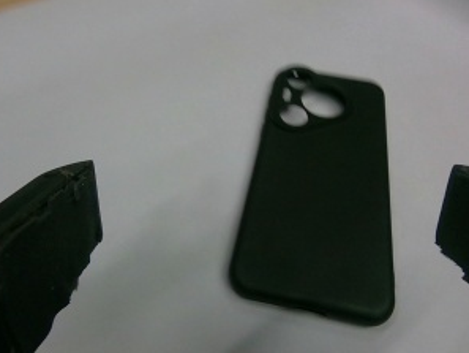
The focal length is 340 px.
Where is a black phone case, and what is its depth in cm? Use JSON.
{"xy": [316, 203], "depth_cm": 18.4}
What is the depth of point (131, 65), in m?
0.262
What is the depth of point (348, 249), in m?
0.168
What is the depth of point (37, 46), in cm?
27.3
